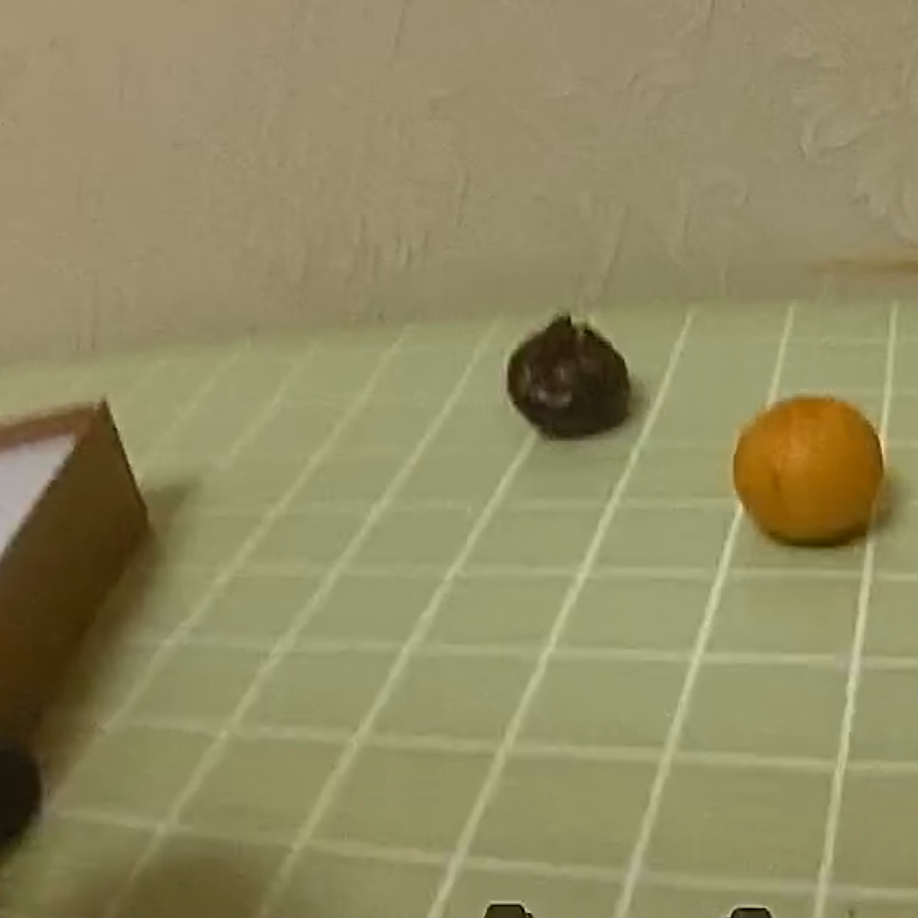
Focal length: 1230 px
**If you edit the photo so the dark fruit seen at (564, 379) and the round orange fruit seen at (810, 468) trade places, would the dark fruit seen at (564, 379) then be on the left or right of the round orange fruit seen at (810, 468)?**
right

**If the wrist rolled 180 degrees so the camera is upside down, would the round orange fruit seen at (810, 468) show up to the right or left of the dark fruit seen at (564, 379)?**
left

